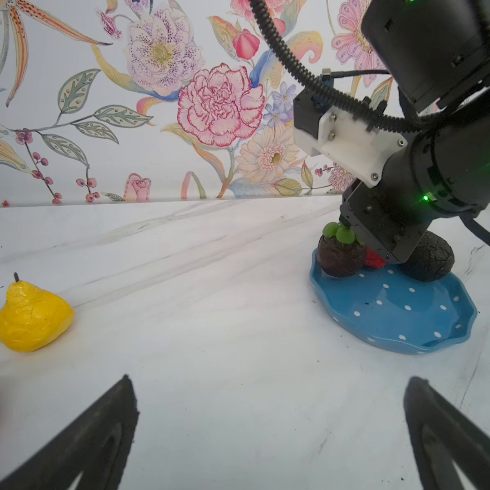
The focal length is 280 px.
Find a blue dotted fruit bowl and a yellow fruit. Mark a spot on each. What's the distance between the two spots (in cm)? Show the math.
Blue dotted fruit bowl: at (407, 315), depth: about 31.5 cm
Yellow fruit: at (34, 317), depth: about 24.0 cm
Offset in the image plane: about 36.3 cm
Depth offset = 31.5 - 24.0 = 7.5 cm
Distance = sqrt(offset in the image plane^2 + depth offset^2) = sqrt(36.3^2 + 7.5^2) = 37.1 cm
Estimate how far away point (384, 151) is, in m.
0.21
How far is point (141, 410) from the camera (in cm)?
22.3
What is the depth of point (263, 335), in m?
0.29
